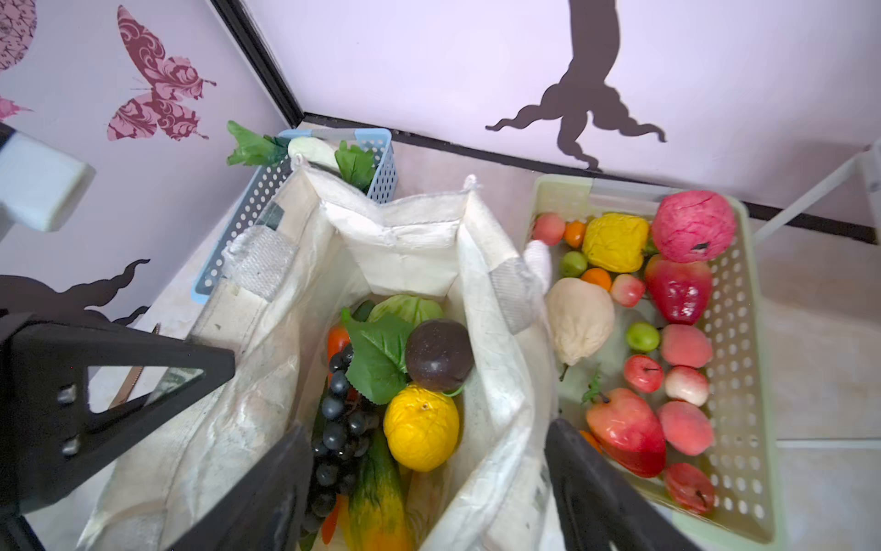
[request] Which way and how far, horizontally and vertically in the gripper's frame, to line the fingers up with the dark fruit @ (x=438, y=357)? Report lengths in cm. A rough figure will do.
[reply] right: 1 centimeter, down: 10 centimeters
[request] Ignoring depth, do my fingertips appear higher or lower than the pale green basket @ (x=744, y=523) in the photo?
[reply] higher
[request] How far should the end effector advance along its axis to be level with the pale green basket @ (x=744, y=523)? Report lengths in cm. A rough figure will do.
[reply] 6 centimeters
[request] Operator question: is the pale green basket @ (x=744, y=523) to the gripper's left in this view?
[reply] no
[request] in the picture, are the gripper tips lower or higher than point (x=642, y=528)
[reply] higher
